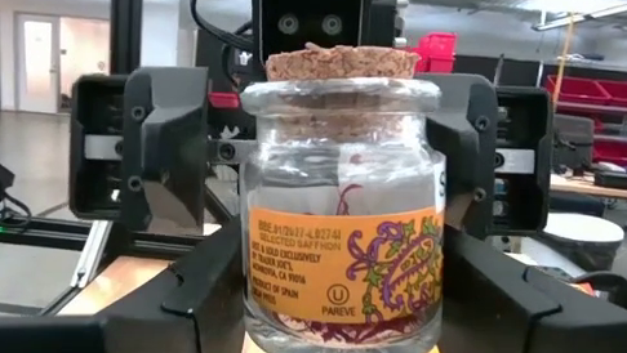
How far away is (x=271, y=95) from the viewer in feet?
0.26

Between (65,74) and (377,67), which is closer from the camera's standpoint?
(377,67)

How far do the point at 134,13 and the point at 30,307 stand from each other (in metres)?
2.07

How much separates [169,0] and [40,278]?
3.35m

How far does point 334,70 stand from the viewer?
0.258 feet

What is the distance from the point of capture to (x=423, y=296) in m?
0.08

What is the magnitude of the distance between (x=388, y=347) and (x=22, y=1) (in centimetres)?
595.2

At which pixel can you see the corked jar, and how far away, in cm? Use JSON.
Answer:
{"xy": [343, 258], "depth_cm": 7.5}

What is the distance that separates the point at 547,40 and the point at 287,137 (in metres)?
5.47

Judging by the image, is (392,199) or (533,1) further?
(533,1)

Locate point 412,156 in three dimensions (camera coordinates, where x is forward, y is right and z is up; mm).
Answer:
(79, 18, 4)

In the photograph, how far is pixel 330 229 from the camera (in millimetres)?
75

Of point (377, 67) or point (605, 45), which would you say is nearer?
point (377, 67)

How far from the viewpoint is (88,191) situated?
0.584ft

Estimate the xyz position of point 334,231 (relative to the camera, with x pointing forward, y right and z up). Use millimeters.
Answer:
(75, 4, -10)

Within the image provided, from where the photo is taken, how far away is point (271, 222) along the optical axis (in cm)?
7.8

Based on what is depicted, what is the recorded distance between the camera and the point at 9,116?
487.9 centimetres

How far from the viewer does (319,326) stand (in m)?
0.08
